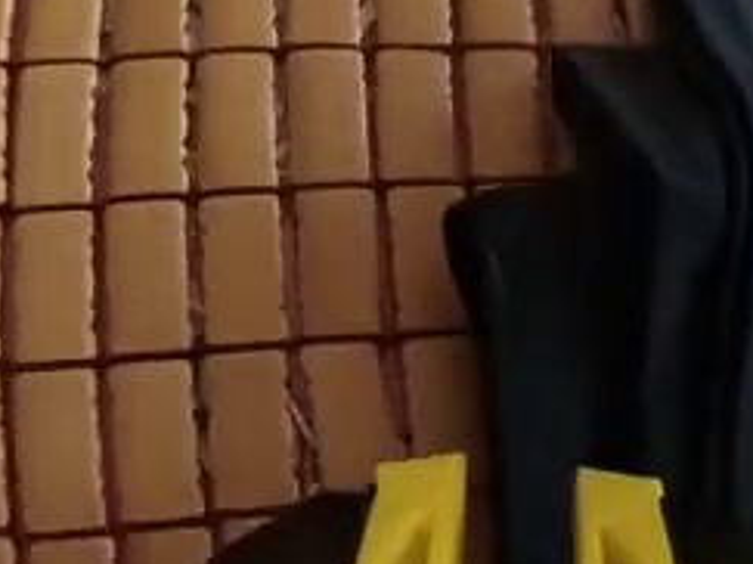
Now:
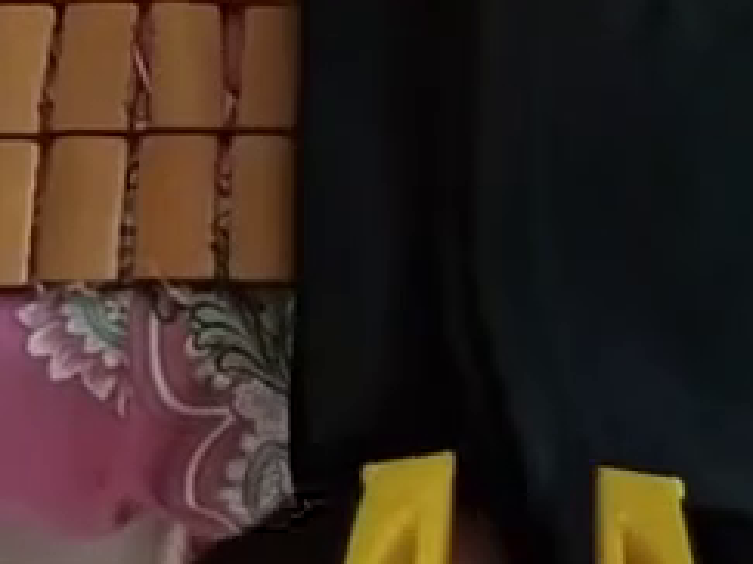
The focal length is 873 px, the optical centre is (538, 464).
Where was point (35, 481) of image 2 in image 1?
out of view
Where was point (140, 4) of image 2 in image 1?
[287, 348]
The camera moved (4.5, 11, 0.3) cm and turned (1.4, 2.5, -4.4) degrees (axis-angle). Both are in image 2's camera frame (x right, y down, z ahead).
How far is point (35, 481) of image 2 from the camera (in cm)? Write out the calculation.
In image 1: out of view, so can't triangulate
Depth: about 26.1 cm
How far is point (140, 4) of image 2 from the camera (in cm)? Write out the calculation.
In image 1: (287, 348)
Lens distortion: too large to triangulate
Depth: about 23.2 cm
